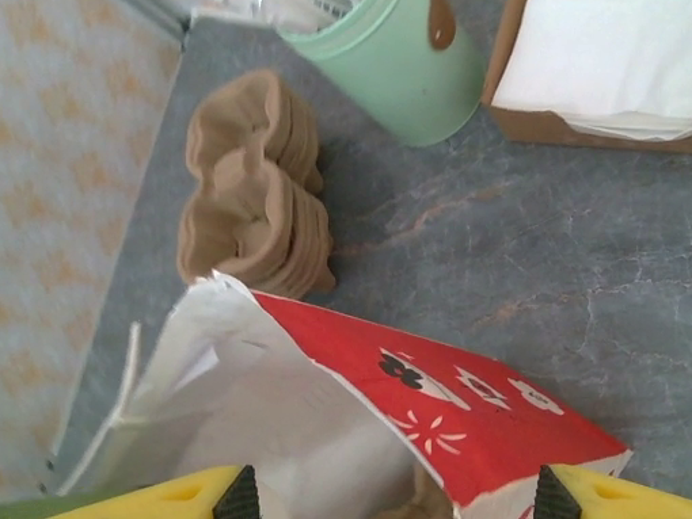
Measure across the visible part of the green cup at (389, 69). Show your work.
Actual size ≈ 9.9 cm
Endpoints: (348, 96), (458, 25)
Size in the image = √((458 - 348)² + (96 - 25)²) = 131 px
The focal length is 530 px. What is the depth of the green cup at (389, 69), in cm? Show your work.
Distance from the camera = focal length × actual size / size in the image = 530 × 9.9 / 131 = 40.1 cm
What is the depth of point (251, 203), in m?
0.451
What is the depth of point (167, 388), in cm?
19.2
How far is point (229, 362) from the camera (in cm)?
21.1
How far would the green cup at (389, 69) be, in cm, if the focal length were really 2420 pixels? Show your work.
Distance from the camera = focal length × actual size / size in the image = 2420 × 9.9 / 131 = 182.9 cm
